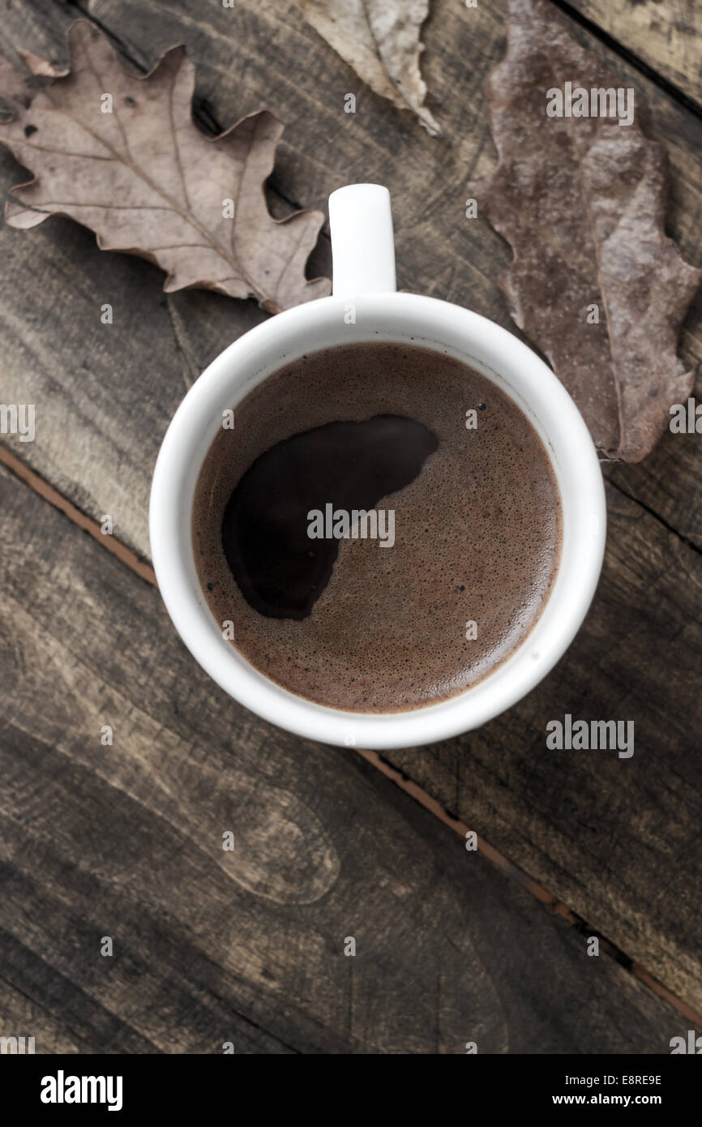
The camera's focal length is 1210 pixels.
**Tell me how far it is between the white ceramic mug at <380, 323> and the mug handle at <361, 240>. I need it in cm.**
approximately 1.7cm

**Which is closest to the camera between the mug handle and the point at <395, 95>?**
the mug handle

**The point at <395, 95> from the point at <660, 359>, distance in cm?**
approximately 8.9cm

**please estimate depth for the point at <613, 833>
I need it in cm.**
approximately 29.8cm

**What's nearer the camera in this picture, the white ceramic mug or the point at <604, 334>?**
the white ceramic mug

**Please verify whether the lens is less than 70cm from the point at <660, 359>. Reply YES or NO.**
YES

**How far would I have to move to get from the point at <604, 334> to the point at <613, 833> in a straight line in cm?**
approximately 12.1cm

